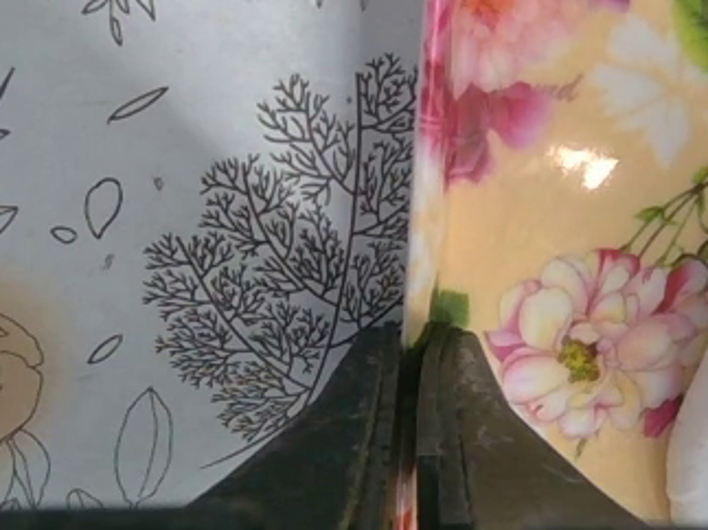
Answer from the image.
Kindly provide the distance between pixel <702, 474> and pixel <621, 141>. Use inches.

2.5 inches

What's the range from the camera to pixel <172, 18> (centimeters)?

12.3 centimeters

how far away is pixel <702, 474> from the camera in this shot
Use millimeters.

165 millimeters

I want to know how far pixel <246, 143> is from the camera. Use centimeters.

13.3 centimeters

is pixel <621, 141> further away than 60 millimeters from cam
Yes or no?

yes

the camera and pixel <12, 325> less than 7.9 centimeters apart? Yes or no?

no

